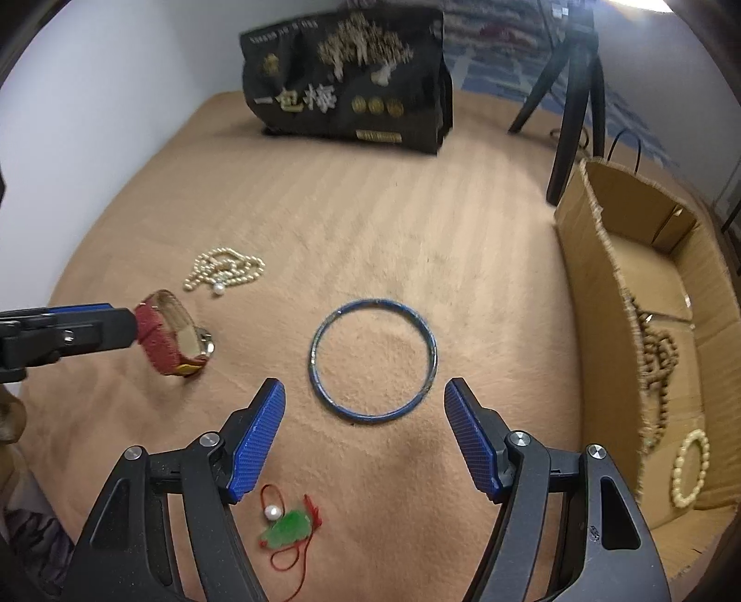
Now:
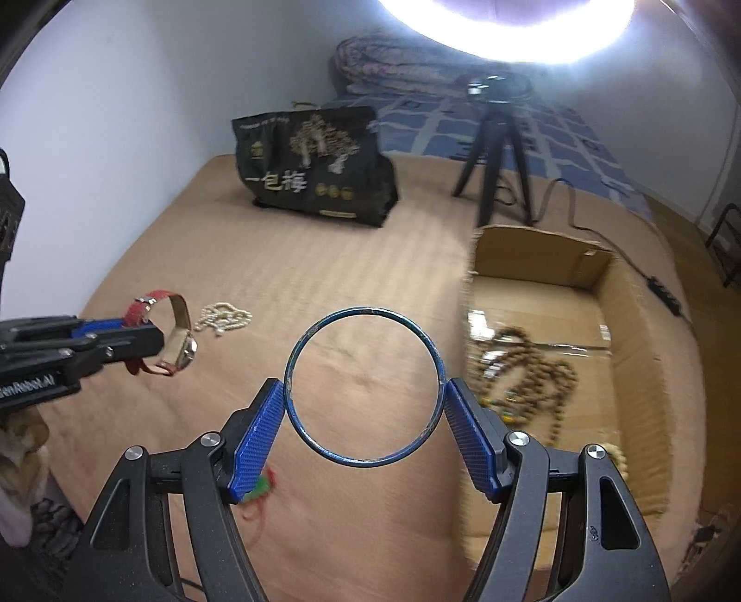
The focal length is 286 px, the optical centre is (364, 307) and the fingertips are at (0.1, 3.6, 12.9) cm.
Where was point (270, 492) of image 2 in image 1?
[313, 533]
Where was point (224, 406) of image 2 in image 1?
[230, 400]
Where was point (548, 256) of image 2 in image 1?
[641, 210]
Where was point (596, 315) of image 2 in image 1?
[679, 283]
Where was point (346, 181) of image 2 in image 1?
[394, 93]
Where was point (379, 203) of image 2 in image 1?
[435, 125]
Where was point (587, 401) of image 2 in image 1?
[680, 381]
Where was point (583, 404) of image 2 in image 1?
[678, 384]
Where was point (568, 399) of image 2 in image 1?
[669, 378]
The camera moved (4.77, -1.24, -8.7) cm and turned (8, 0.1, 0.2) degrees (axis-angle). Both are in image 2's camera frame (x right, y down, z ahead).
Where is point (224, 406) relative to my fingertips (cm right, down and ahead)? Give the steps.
In image 1: (230, 400)
Lens distortion: too large to triangulate
Estimated depth ≈ 23.0 cm
Right of the camera ≈ -13.0 cm
Down from the camera ≈ 9.2 cm
From the fingertips = (right, down, depth) - fingertips = (-13.0, 9.2, 23.0) - (0.1, 3.6, 12.9) = (-13.1, 5.6, 10.1) cm
Between the fingers? no
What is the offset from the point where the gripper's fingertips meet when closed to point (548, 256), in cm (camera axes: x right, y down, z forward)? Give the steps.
In image 1: (641, 210)
Lens distortion: too large to triangulate
Estimated depth ≈ 23.9 cm
Right of the camera ≈ 18.3 cm
Down from the camera ≈ -5.1 cm
From the fingertips = (right, down, depth) - fingertips = (18.3, -5.1, 23.9) - (0.1, 3.6, 12.9) = (18.2, -8.7, 11.0) cm
Between the fingers? no
